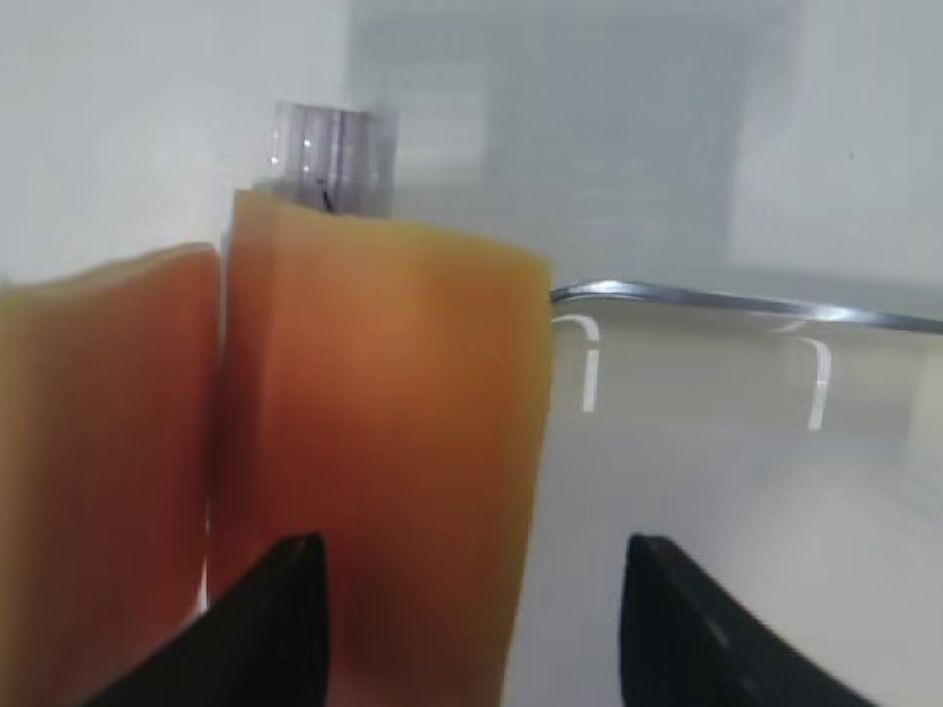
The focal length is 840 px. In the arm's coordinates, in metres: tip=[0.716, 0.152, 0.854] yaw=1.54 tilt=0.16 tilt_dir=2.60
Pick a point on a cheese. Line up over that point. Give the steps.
Cheese: pixel (374, 499)
Where the gripper would land: (477, 568)
Error right in the image ≈ -0.014 m
Error up in the image ≈ 0.013 m
Image right, in the arm's axes = (cos(yaw), sin(yaw)) = (cos(1.54), sin(1.54)) = (0.031, 1.000)
Image up, in the arm's axes = (-sin(yaw), cos(yaw)) = (-1.000, 0.031)
Move = error right × image right + error up × image up = -0.014 × (0.031, 1.000) + 0.013 × (-1.000, 0.031) = (-0.013, -0.014) m
Target = tip + move = (0.716, 0.152) + (-0.013, -0.014) = (0.703, 0.138) m
Distance to move = √((-0.013)² + (-0.014)²) = 0.019 m
Lined up before the move (within 0.02 m)? 0.019 < 0.02, so yes
